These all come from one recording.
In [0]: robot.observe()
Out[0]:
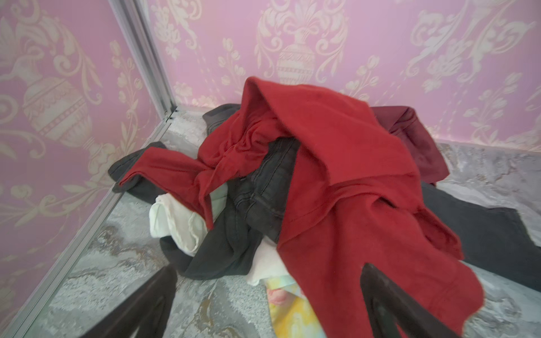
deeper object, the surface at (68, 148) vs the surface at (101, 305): The surface at (68, 148).
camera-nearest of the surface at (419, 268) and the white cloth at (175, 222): The surface at (419, 268).
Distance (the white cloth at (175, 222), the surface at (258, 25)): 35 centimeters.
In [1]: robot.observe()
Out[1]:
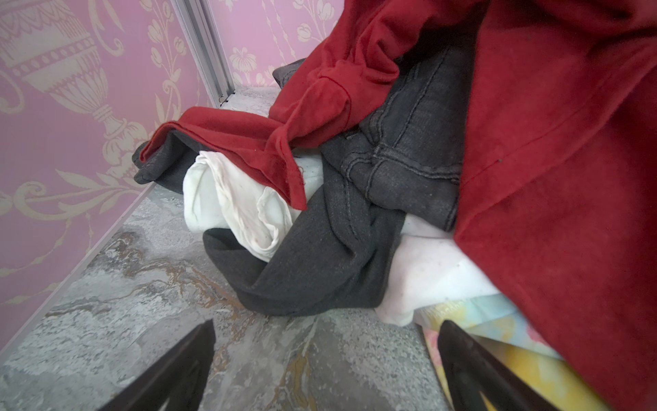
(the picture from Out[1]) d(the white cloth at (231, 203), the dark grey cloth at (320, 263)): 6 centimeters.
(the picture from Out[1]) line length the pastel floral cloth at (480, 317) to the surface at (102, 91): 39 centimeters.
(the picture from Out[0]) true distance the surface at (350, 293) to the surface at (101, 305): 29 centimeters.
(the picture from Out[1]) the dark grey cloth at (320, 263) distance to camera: 13 centimeters.
